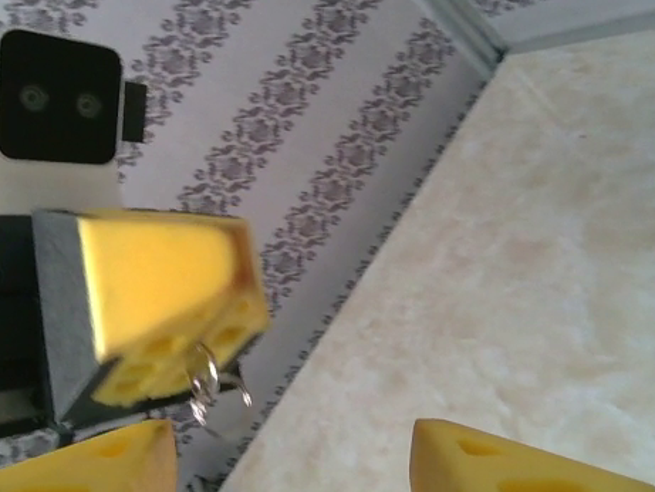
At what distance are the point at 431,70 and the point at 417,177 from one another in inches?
6.01

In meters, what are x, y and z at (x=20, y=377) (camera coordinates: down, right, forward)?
(0.040, -0.093, 0.163)

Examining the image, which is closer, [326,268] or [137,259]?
[137,259]

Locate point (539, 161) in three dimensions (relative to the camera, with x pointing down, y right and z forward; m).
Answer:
(-0.088, 0.220, 0.595)

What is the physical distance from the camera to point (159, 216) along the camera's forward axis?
0.446 feet

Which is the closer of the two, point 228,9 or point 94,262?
point 94,262

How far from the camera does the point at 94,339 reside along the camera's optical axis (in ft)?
0.407

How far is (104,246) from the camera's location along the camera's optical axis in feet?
0.412

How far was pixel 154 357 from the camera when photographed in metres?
0.137

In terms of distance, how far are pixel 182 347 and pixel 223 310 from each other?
17 mm

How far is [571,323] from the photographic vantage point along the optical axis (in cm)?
45.8

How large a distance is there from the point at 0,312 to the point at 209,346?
66mm

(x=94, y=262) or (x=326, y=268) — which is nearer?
(x=94, y=262)

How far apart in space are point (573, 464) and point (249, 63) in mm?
681

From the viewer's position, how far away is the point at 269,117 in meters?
0.716

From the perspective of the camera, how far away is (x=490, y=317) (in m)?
0.525

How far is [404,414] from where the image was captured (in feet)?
1.760
